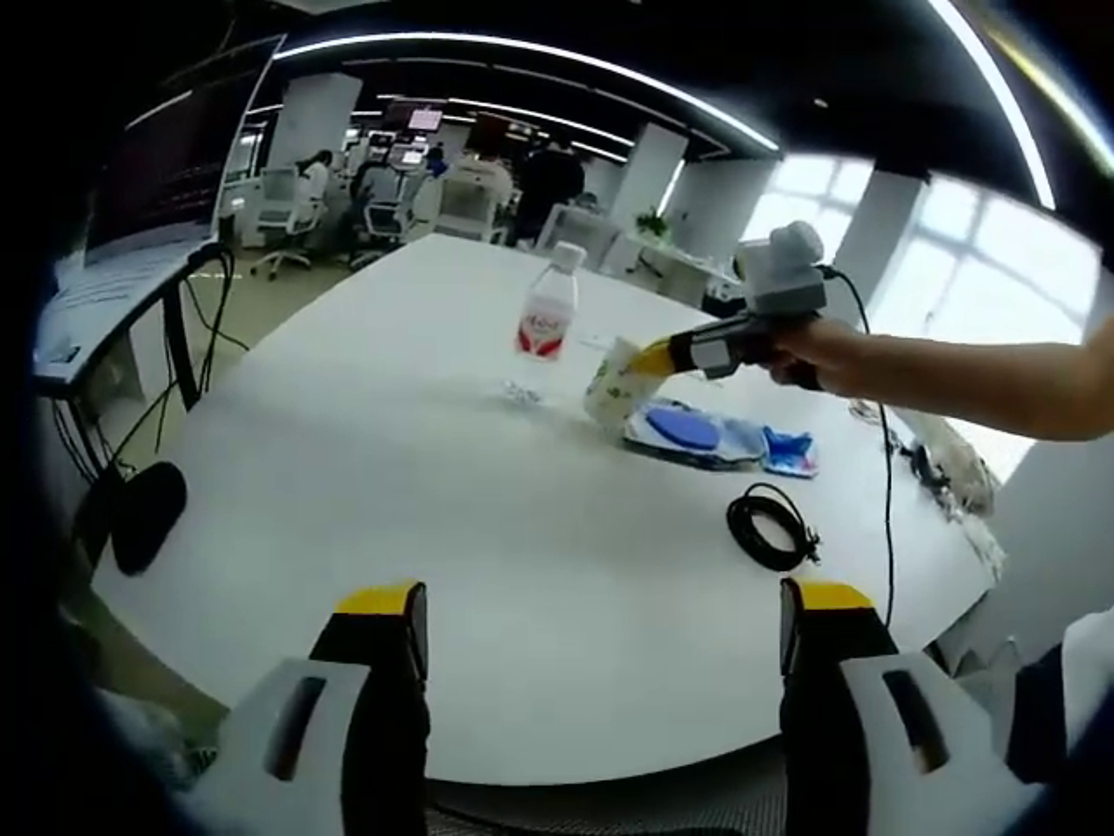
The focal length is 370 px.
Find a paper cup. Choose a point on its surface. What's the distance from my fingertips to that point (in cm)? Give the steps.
Where the fingertips would meet: at (585, 570), depth ≈ 12.4 cm
Paper cup: at (617, 392), depth ≈ 35.4 cm
Ahead = object depth - fingertip depth = 35.4 - 12.4 = 23.0 cm
Right of the fingertips ≈ 2.6 cm
Down from the fingertips ≈ -8.5 cm
Total distance = √(ahead² + right² + down²) = √(23.0² + 2.6² + (-8.5)²) = 24.7 cm
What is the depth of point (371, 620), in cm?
7.3
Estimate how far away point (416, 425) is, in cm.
31.8
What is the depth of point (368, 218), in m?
2.110
